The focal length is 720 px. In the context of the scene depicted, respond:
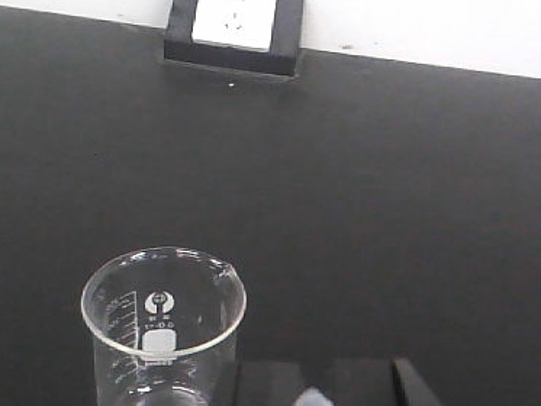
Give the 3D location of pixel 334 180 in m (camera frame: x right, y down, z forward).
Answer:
(0.056, -0.020, 0.624)

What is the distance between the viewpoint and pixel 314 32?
2.814 ft

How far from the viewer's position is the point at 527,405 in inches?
16.77

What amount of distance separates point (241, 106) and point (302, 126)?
6.9 centimetres

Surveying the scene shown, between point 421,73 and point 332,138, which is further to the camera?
point 421,73

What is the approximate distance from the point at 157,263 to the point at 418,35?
1.879 ft

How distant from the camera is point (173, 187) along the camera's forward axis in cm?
59.2

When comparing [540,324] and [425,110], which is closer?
[540,324]

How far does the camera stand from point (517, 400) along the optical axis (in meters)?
0.428

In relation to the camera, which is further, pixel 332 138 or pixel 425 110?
pixel 425 110

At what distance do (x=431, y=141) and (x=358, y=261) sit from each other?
21.9cm

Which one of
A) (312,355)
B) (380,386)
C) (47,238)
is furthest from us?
(47,238)

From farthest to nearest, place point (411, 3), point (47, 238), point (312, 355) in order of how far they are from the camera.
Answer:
1. point (411, 3)
2. point (47, 238)
3. point (312, 355)

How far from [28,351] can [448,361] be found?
258 millimetres

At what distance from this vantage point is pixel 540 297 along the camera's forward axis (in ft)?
1.678

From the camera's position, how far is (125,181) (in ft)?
1.950

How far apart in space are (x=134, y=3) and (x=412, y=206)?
45.0cm

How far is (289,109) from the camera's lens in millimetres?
730

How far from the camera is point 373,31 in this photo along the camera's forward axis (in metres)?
0.847

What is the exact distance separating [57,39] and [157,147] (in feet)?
0.833

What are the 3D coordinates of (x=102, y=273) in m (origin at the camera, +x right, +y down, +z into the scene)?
(-0.082, 0.034, 0.354)

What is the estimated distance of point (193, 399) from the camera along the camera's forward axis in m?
0.340

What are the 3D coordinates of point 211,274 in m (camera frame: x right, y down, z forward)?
(-0.031, 0.037, 0.374)
